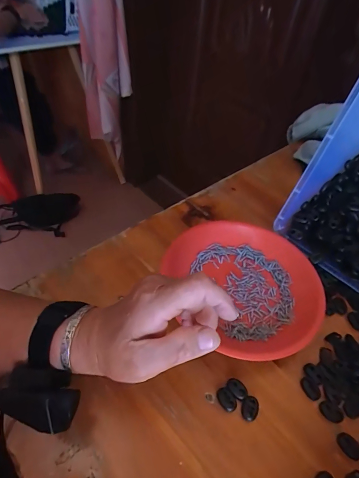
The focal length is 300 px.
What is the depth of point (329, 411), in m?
0.289
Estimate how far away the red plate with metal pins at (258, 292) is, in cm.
38.0
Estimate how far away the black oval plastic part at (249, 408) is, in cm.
28.9
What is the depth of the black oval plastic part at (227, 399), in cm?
29.2
